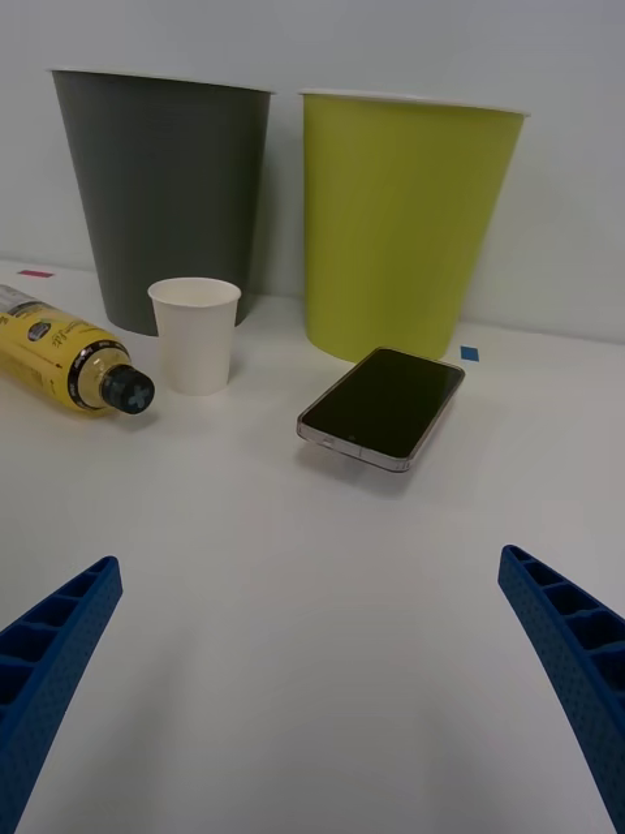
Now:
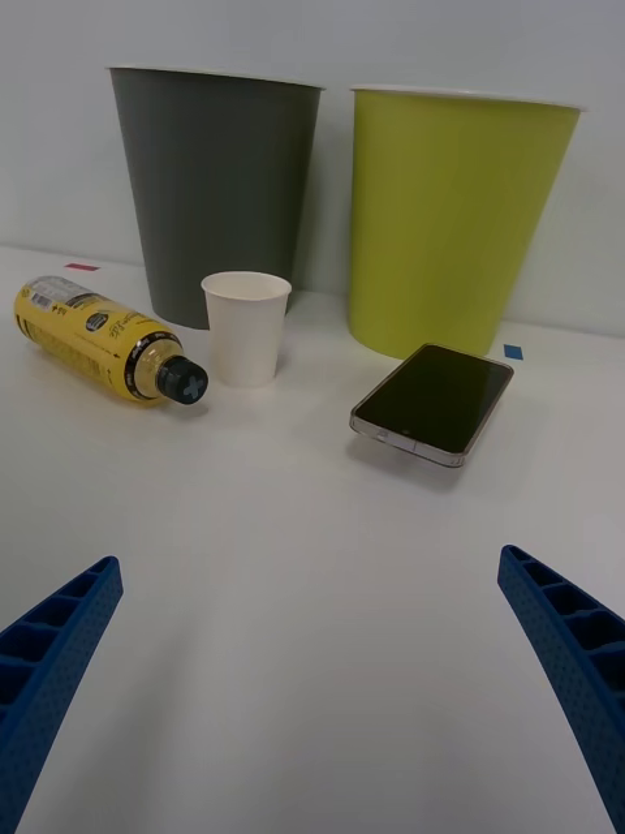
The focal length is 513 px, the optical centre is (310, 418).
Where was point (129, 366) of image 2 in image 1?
[72, 376]
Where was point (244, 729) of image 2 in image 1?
[174, 750]
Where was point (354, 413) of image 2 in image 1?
[301, 420]
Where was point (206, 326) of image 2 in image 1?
[156, 333]
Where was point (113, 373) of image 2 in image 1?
[56, 383]
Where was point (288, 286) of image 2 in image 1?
[238, 291]
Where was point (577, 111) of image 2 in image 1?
[521, 116]
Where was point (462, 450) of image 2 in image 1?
[408, 454]
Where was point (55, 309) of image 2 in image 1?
out of view
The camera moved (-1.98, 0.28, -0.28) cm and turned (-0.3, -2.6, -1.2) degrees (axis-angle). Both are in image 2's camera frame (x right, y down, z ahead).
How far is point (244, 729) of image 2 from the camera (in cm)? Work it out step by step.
In image 1: (174, 750)
Lens distortion: small
With the camera's turn undone = (174, 750) rotated by (0.3, 2.6, 1.2) degrees = (192, 740)
Parallax in x = 192 - 244 = -52 px
Pixels from centre = 192 - 310 = -118 px
Depth = (focal length * move right - pixels from centre * move ahead) / parallax = (513 * (-1.98) - (-118) * (-0.28)) / (-52) = (-1015.74 - 33.04) / (-52) = -1048.78 / (-52) = 20.2 cm
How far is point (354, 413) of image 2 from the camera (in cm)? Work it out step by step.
In image 1: (301, 420)
Lens distortion: small
With the camera's turn undone = (301, 420) rotated by (0.3, 2.6, 1.2) degrees = (324, 417)
Parallax in x = 324 - 354 = -30 px
Pixels from centre = 324 - 310 = 14 px
Depth = (focal length * move right - pixels from centre * move ahead) / parallax = (513 * (-1.98) - 14 * (-0.28)) / (-30) = (-1015.74 - (-3.92)) / (-30) = -1011.82 / (-30) = 33.7 cm
